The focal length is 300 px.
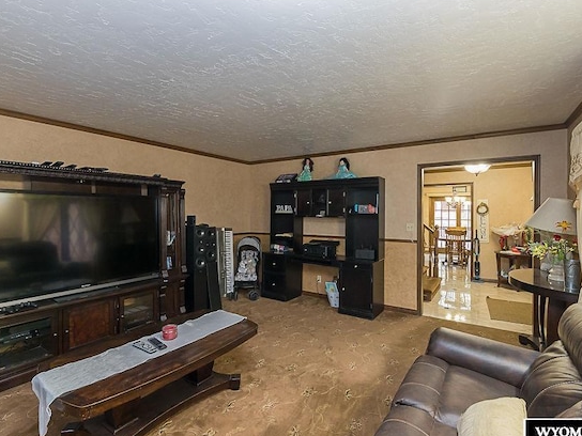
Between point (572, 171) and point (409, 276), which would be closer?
point (572, 171)

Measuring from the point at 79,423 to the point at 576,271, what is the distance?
12.9ft

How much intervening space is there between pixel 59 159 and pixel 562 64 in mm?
4805

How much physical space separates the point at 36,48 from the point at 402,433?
2.95 metres

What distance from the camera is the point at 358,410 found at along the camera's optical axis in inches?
88.3

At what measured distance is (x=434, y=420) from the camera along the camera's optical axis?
1.43m

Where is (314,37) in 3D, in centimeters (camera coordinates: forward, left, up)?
(179, -14, 108)

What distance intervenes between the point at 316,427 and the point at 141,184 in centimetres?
322

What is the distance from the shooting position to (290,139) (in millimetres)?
4247

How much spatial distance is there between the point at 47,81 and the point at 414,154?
4.20 metres

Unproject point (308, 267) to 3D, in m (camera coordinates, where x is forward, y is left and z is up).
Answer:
(5.44, -0.33, -0.90)

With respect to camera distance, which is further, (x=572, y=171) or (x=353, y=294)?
(x=353, y=294)

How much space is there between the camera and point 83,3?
1.54 meters

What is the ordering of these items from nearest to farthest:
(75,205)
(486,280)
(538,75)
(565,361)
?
(565,361), (538,75), (75,205), (486,280)

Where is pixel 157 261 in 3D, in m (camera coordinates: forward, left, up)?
(3.90, 1.68, -0.55)

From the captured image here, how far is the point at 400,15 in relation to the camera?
5.13 feet

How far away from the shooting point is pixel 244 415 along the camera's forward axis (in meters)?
2.22

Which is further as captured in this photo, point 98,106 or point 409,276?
point 409,276

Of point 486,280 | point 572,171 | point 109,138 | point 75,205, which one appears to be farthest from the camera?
point 486,280

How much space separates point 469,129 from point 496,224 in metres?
4.05

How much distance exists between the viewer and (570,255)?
2559 millimetres

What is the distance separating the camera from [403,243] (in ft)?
14.7

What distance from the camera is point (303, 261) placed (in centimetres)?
486
